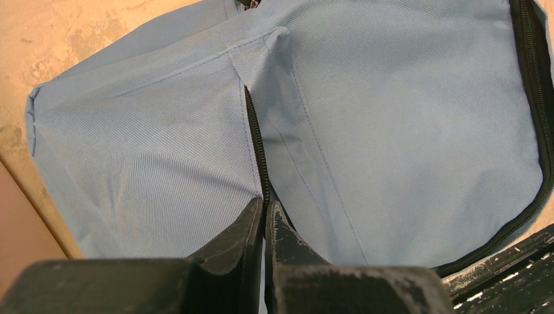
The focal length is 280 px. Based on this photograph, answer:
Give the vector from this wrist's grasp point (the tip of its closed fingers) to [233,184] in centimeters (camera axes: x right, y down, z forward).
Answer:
(-2.2, -0.8, 2.9)

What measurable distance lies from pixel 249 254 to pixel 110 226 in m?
0.183

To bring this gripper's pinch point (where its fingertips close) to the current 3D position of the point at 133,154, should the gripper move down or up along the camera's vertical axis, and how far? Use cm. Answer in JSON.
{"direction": "up", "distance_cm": 2.7}

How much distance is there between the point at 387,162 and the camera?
0.768ft

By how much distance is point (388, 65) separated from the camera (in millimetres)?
226

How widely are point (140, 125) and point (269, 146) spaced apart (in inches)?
3.63

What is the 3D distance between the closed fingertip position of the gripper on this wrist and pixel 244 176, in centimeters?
3.3

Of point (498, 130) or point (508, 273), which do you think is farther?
point (508, 273)

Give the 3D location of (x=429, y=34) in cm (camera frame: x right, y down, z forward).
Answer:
(11.6, -9.6, 21.7)

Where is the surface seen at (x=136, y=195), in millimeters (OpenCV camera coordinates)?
(-98, 25, 191)

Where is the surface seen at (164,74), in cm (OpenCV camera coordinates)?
(-8.5, -6.1, 20.4)

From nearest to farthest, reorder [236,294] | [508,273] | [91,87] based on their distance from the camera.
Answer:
[236,294], [91,87], [508,273]

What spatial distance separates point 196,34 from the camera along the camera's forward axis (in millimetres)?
215

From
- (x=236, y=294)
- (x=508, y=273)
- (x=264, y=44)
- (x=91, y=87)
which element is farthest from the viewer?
(x=508, y=273)

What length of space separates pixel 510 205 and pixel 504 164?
3.5 centimetres

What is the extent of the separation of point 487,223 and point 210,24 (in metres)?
0.281

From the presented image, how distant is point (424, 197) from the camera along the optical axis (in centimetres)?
23.1

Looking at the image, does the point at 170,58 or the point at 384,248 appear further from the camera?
the point at 384,248

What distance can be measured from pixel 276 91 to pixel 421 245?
172 millimetres

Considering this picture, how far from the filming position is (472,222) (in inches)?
9.03

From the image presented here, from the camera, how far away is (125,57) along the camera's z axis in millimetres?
224

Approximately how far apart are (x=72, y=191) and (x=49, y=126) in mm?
54

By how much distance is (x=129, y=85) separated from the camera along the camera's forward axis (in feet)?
0.677

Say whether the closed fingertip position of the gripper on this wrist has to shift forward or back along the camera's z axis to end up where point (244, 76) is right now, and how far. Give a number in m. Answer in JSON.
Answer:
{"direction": "forward", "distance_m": 0.038}

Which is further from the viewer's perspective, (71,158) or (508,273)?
(508,273)

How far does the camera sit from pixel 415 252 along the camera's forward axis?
23.2 centimetres

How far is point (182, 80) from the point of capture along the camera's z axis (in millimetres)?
199
